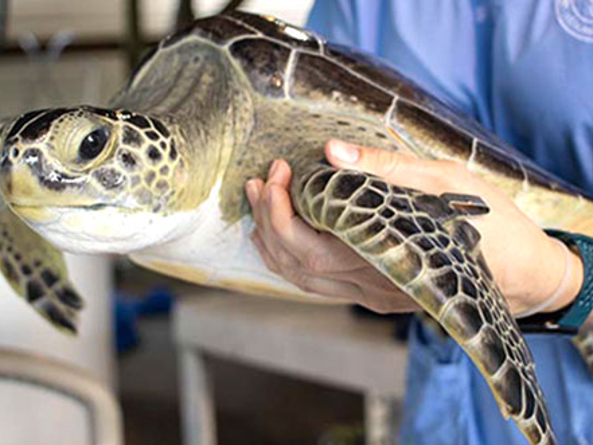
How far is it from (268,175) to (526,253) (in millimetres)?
221

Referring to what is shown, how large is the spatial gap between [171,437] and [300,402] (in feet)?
1.63

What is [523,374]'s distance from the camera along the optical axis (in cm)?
61

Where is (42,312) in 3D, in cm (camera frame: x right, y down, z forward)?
(-25, 9, 93)

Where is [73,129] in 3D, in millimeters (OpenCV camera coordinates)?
(-153, -64, 638)

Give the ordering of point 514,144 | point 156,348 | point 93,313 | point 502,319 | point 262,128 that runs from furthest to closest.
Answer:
point 156,348 > point 93,313 > point 514,144 > point 262,128 > point 502,319

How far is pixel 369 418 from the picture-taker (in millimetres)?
1994

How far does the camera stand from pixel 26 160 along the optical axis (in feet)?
2.06

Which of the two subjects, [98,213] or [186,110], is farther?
[186,110]

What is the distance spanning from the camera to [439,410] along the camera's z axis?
958 mm

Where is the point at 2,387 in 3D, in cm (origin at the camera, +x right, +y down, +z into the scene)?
(-47, 27, 150)

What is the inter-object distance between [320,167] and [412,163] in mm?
70

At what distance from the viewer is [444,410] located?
3.14 feet

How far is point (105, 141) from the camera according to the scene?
662mm

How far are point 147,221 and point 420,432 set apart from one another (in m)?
0.43

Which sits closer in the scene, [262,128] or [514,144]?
[262,128]

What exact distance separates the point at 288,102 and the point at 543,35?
26 cm

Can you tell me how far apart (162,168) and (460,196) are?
0.22 metres

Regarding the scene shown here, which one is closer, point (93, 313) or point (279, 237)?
point (279, 237)

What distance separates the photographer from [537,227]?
2.24 ft

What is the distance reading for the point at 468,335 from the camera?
0.60 meters

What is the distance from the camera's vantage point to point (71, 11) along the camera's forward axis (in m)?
5.92

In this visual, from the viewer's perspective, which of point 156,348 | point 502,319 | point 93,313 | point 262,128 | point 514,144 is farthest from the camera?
point 156,348
